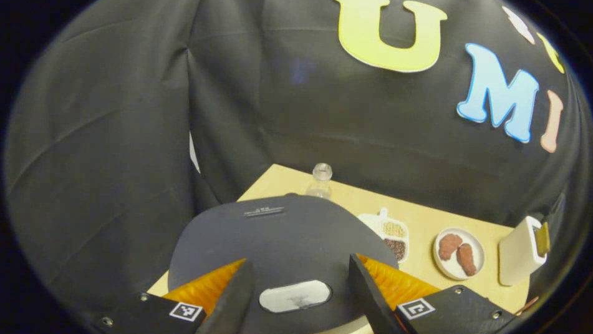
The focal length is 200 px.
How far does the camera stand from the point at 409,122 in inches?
21.10

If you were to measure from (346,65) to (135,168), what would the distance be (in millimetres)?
809

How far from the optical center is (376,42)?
0.445 metres

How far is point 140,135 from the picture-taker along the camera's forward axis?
0.536 meters

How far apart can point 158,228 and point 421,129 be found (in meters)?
1.089

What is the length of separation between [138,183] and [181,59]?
1.812 feet

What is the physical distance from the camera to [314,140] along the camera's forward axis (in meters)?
0.682

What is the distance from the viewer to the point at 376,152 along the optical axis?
0.626m

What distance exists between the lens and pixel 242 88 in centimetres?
64.6

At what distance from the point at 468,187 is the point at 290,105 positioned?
0.755 meters

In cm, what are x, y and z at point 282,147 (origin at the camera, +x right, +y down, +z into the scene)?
(-5.4, -8.3, 74.2)

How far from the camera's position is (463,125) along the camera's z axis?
1.510ft

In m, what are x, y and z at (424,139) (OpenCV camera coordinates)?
(0.410, -0.105, 0.543)

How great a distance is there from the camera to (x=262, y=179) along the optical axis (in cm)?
70.3

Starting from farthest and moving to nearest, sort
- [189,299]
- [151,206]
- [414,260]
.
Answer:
[151,206] > [414,260] > [189,299]

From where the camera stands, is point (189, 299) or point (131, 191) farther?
point (131, 191)

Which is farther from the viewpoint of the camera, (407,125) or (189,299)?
(407,125)

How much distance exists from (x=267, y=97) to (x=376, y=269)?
0.660 meters

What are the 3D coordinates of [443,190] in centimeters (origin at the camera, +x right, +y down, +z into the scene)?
(54.8, 9.2, 59.5)

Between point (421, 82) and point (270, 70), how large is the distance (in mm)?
478

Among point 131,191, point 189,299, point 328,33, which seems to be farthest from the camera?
point 131,191

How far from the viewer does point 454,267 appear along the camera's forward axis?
1.189 feet

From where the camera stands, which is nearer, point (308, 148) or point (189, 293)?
point (189, 293)
